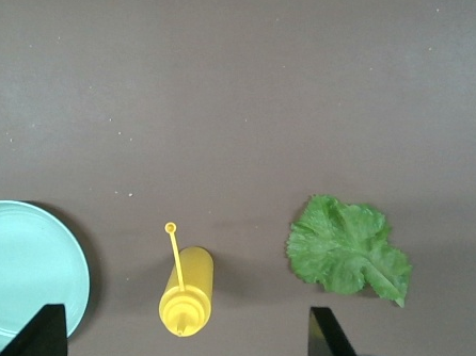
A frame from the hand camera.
- Is the lettuce thinner than 20 cm in width? Answer in JSON.
- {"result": true}
- Which way across the photo must the mint-green plate at pixel [6, 259] be dragged so that it reaches the lettuce? Answer right or left. Answer in JSON.
- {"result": "right"}
- which direction does the yellow squeeze bottle need to be dragged to reach the lettuce, right or left? Answer in JSON.
- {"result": "right"}
